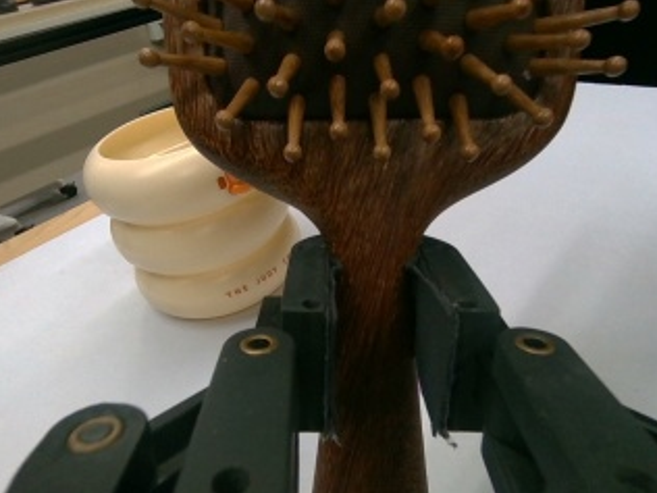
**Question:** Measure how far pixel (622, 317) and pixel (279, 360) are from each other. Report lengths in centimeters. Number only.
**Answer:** 20.5

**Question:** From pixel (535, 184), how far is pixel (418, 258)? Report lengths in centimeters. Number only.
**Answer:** 26.3

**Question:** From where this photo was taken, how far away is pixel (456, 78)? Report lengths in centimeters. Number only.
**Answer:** 8.3

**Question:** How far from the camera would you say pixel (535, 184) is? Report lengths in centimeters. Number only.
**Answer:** 31.7

